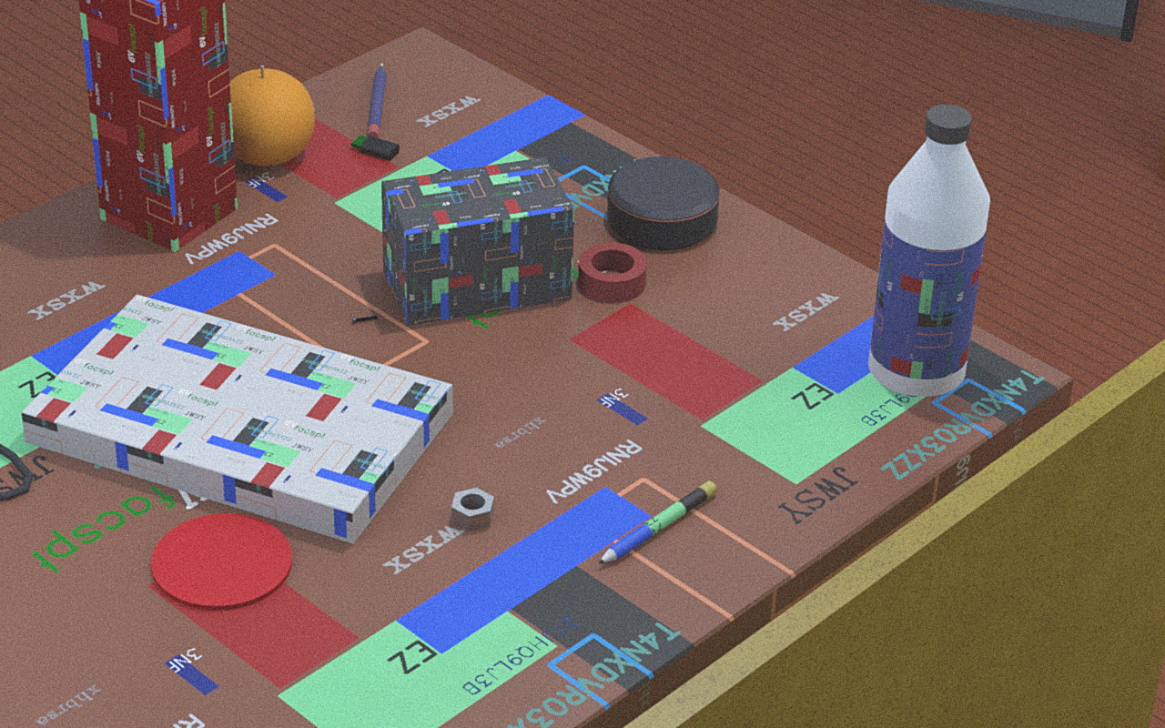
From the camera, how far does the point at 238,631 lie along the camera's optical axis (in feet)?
5.44

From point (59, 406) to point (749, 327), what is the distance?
49.8cm

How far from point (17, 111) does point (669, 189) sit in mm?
1678

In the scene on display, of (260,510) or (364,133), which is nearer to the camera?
(260,510)

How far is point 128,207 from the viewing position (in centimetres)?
198.9

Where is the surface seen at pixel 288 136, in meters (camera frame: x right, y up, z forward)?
(-0.227, 0.175, 2.045)

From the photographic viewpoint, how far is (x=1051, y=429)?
5.479ft

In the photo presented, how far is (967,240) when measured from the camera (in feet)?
5.88

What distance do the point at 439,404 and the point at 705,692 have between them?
0.40m

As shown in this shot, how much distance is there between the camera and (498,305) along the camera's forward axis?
1932mm

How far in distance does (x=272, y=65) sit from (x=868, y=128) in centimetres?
80.5

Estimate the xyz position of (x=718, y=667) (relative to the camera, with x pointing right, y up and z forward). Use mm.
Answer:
(76, -171, 1490)

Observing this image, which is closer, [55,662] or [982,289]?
[55,662]

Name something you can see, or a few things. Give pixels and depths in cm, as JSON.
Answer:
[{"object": "box", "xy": [477, 240], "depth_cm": 189.1}]

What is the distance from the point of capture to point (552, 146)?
2117mm

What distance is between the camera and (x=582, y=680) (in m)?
1.63

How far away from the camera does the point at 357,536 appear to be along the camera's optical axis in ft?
5.67

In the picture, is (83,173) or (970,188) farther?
(83,173)
